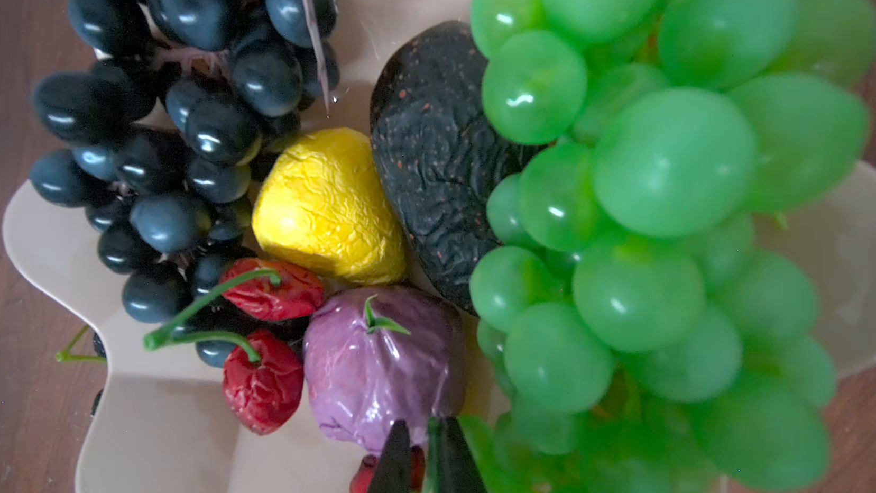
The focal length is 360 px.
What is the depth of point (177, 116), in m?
0.10
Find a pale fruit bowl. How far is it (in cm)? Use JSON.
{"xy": [178, 476], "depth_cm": 13.3}
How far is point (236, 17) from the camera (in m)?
0.09
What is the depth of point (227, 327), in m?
0.13
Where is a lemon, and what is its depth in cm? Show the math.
Location: (326, 225)
Endpoints: (294, 143), (346, 279)
Apparent size = √((346 - 294)² + (279 - 143)²) = 146 px
True size ≈ 4.8 cm
Distance = focal length × true size / apparent size = 360 × 4.8 / 146 = 11.8 cm
